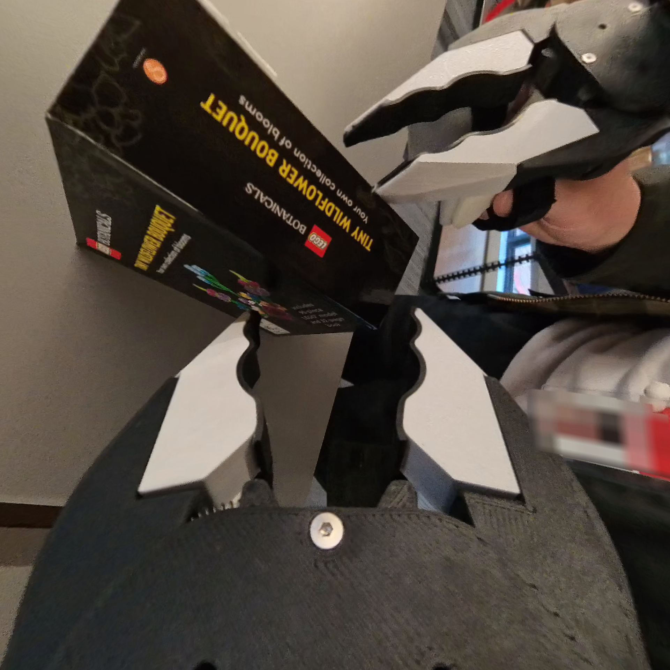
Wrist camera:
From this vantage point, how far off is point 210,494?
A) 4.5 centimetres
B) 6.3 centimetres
B
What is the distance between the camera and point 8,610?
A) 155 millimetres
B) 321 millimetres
A
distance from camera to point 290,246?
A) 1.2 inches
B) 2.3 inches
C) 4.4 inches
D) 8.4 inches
C
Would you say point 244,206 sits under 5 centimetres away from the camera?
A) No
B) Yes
A
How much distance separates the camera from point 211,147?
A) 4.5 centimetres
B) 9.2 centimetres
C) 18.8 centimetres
B
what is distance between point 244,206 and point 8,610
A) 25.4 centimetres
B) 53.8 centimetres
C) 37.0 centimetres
A
